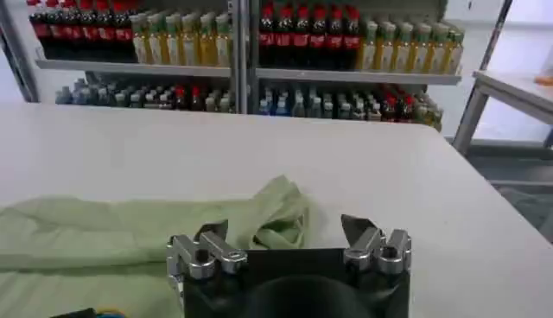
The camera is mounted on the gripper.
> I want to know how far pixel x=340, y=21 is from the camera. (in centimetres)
116.2 cm, roughly.
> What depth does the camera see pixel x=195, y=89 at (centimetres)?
Roughly 133.1 cm from the viewpoint.
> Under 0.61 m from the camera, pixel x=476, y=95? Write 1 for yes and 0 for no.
0
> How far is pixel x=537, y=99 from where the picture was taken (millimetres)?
I'd say 800 mm.
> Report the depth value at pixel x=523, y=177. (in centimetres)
Pixel x=523, y=177 sits about 190.5 cm away.
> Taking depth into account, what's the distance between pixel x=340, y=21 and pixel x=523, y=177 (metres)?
It comes to 1.712 m.
